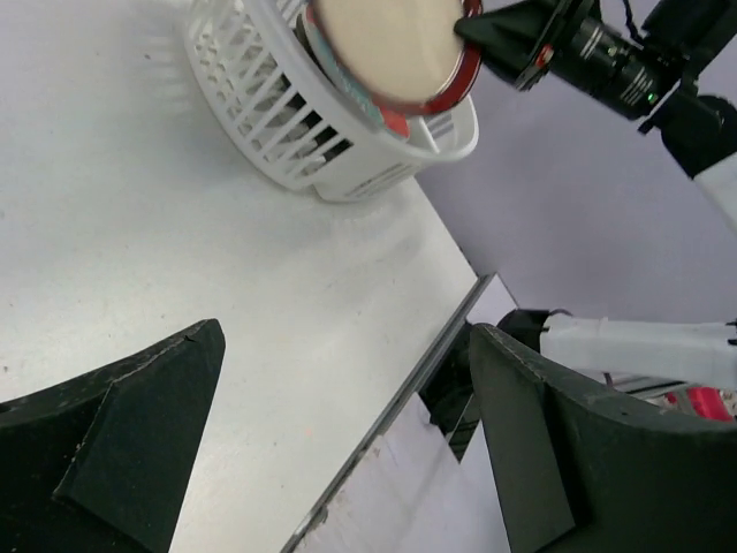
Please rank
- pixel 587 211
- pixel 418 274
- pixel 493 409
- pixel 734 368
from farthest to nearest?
1. pixel 587 211
2. pixel 418 274
3. pixel 734 368
4. pixel 493 409

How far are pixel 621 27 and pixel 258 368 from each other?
66.4 cm

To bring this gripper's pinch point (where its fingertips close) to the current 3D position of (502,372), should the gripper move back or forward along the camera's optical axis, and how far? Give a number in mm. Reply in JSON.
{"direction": "back", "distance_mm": 36}

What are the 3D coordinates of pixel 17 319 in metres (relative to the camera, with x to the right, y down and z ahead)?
(-0.242, 0.028, 0.317)

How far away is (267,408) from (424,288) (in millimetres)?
343

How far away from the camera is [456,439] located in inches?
23.90

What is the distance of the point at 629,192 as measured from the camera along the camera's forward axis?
70.9 cm

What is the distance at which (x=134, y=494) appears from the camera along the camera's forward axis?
0.310 ft

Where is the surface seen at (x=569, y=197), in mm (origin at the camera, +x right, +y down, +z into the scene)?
(353, -140, 757)

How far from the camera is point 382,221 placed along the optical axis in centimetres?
68.8

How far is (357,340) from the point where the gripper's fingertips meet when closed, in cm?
40.3

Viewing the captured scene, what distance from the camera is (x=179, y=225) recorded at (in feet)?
1.436

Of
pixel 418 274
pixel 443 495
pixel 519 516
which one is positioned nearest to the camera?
pixel 519 516

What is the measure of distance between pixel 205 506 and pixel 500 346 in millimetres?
328

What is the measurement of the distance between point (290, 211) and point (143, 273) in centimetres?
20.7

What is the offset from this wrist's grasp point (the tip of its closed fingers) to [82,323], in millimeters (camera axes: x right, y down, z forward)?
(-208, 16, 196)

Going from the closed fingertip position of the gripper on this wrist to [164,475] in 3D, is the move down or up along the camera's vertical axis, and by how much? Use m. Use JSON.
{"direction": "down", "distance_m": 0.030}

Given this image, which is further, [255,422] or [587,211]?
[587,211]

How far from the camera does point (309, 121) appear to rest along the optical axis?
0.472 meters

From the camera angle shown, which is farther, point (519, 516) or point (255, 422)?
point (255, 422)

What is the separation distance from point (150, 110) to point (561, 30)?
40.7 centimetres

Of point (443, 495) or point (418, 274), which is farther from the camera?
point (418, 274)

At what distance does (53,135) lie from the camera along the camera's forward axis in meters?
0.386

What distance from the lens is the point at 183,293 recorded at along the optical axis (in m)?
0.414

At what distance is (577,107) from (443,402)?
1.630 ft

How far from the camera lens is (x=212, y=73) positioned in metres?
0.503

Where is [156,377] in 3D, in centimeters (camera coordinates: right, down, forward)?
(-4.7, 2.2, 10.4)
